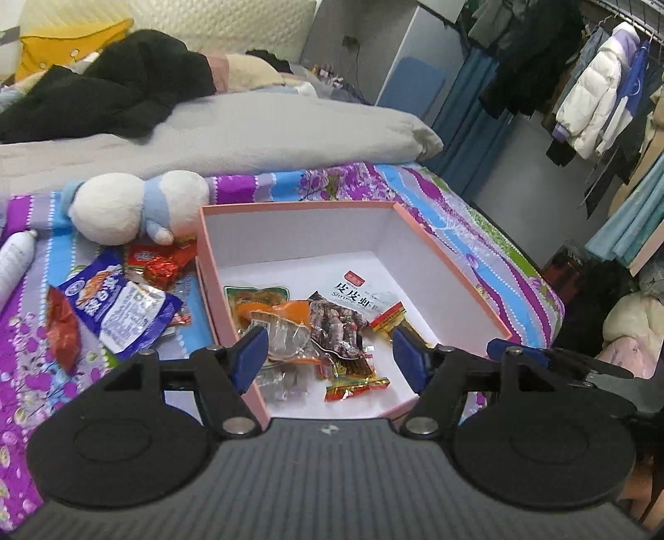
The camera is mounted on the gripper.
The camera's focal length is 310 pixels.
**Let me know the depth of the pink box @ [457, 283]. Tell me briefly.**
Approximately 44.9cm.

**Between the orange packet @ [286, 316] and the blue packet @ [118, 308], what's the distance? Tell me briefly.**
Close to 22.0cm.

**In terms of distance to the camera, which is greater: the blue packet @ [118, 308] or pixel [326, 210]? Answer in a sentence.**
It would be pixel [326, 210].

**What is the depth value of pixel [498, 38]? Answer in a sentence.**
Pixel [498, 38] sits about 112.7cm away.

